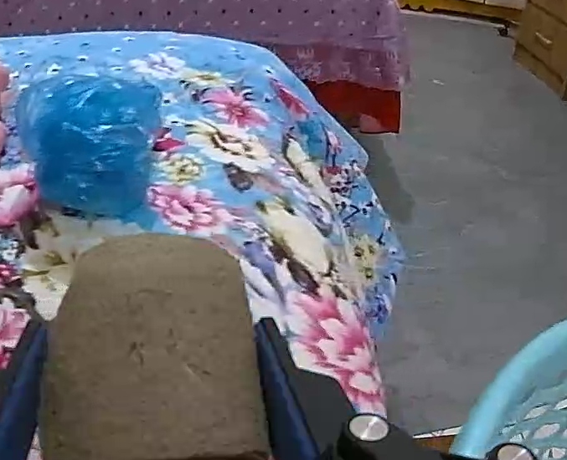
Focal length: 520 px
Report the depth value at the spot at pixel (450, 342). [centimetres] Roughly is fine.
I'd estimate 84 cm.
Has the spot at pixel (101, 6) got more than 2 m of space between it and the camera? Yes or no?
No.
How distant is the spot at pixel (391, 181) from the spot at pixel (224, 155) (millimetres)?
Somewhere around 949 mm.
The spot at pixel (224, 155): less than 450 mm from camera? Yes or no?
Yes.
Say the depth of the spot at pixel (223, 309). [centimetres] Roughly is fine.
It's 11 cm away.
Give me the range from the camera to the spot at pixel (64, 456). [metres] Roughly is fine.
The camera is 0.09 m from the spot at pixel (64, 456).
